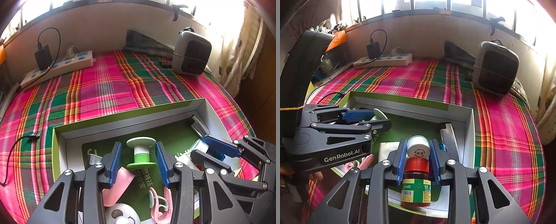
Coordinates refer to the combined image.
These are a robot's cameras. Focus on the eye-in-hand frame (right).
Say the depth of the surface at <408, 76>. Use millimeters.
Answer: around 281 millimeters
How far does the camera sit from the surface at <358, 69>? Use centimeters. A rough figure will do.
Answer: around 36 centimeters
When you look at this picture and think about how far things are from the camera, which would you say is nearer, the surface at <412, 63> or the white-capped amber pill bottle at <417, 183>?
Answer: the white-capped amber pill bottle at <417, 183>
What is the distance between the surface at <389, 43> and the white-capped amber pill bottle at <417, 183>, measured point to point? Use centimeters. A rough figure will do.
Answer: around 50 centimeters
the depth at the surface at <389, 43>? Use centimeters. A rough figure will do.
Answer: around 38 centimeters
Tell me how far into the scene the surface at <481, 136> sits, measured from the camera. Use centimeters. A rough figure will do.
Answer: around 15 centimeters
